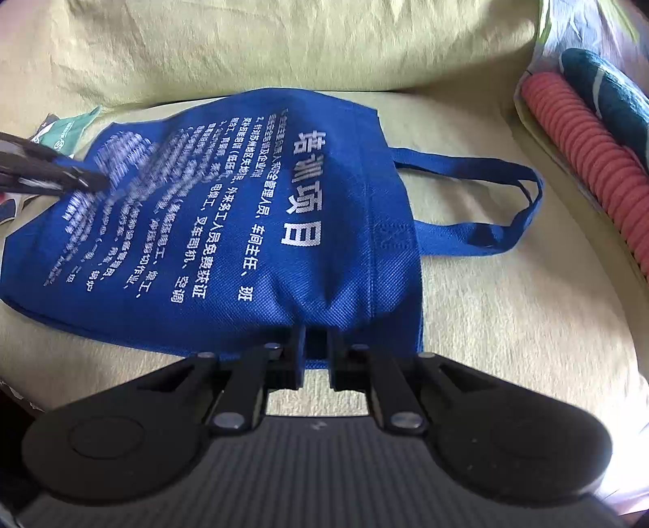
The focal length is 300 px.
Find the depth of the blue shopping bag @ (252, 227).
Roughly 19.7 centimeters.
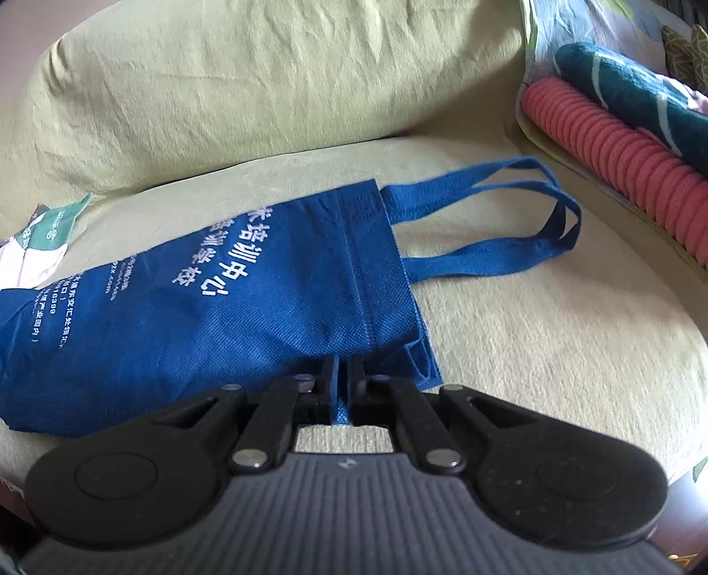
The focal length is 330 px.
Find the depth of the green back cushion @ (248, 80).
Roughly 50.4 centimeters.
